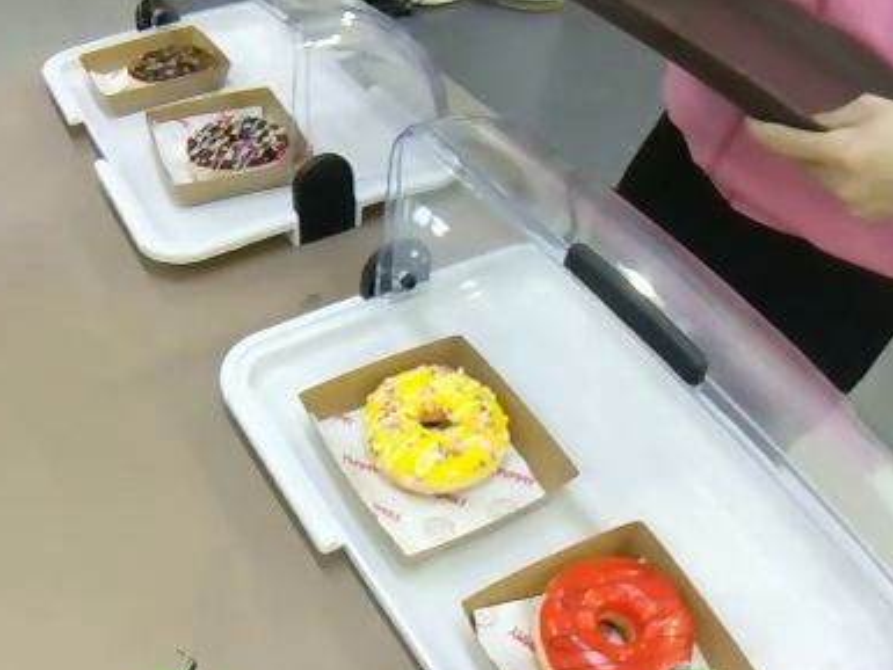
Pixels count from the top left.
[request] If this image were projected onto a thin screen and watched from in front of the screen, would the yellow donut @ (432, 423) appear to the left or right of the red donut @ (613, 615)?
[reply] Left
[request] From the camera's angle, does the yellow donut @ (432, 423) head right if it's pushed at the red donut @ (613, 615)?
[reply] Yes
